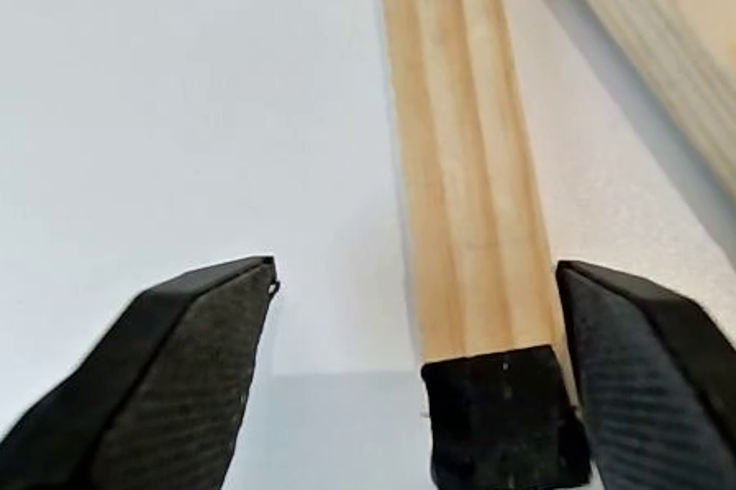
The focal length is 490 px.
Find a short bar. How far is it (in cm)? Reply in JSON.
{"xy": [469, 179], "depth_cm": 9.7}
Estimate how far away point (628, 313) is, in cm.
7.1
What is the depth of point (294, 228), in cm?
11.4
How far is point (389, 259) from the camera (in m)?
0.110
